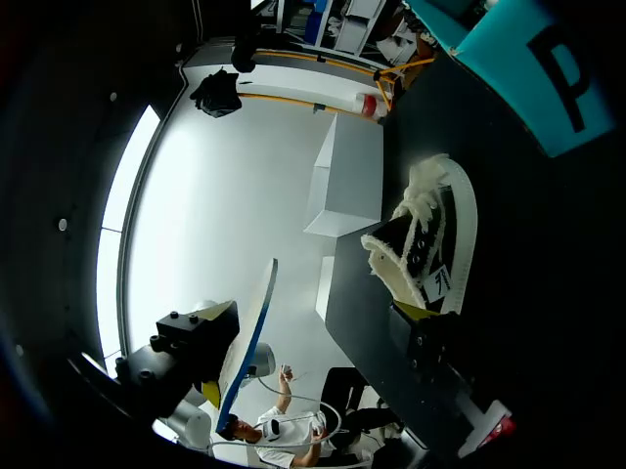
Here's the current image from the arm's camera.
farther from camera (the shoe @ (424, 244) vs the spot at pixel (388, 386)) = the spot at pixel (388, 386)
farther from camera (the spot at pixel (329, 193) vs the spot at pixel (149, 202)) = the spot at pixel (149, 202)
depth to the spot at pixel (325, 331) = 5.2ft
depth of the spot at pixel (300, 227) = 5.5ft
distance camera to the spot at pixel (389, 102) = 5.4ft
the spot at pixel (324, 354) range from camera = 5.1ft
